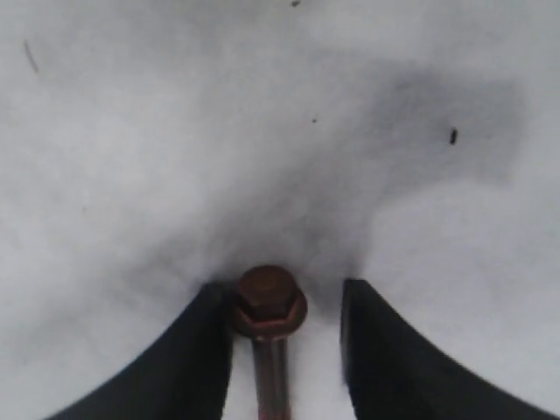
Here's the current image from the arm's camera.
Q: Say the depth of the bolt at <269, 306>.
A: 0.102 m or so.
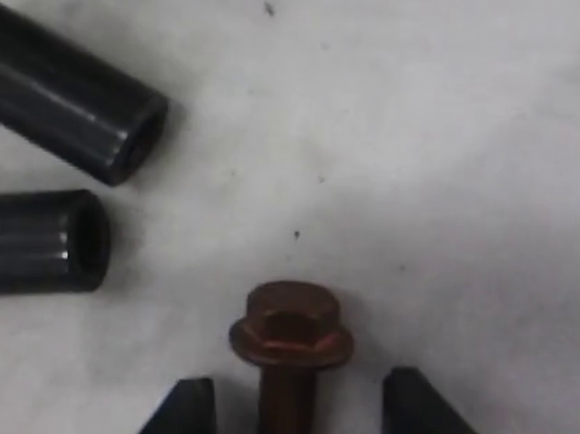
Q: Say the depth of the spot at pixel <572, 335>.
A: 0.122 m or so.
